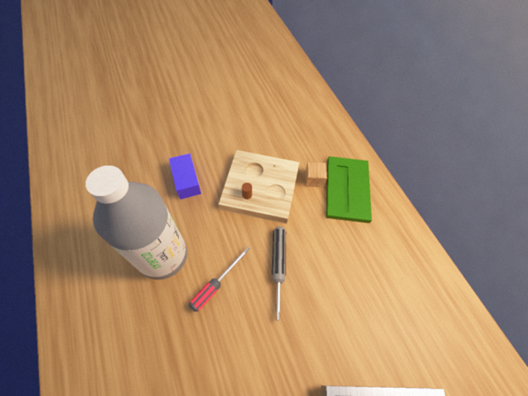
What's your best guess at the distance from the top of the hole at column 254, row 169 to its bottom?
Approximately 0.8cm
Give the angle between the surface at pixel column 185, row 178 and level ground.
Approximately 0 degrees
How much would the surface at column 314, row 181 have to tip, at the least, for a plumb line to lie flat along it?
Approximately 1 degree
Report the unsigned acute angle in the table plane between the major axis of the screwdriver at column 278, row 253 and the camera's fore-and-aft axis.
Approximately 1 degree
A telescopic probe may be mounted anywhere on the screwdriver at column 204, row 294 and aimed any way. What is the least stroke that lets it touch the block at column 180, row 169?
Approximately 11.4cm
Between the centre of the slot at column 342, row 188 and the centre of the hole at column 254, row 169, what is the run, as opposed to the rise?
Approximately 13.9cm
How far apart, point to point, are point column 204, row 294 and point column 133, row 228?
Approximately 14.3cm
